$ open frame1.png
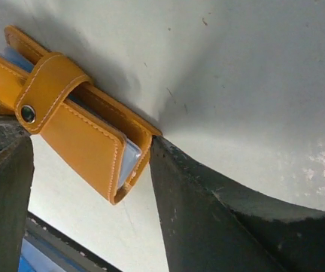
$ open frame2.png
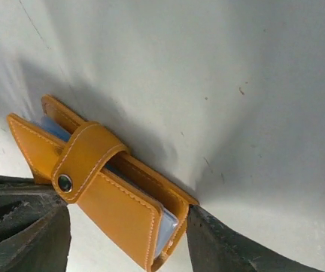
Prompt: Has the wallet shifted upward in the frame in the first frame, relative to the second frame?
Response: yes

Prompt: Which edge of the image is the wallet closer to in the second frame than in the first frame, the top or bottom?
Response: bottom

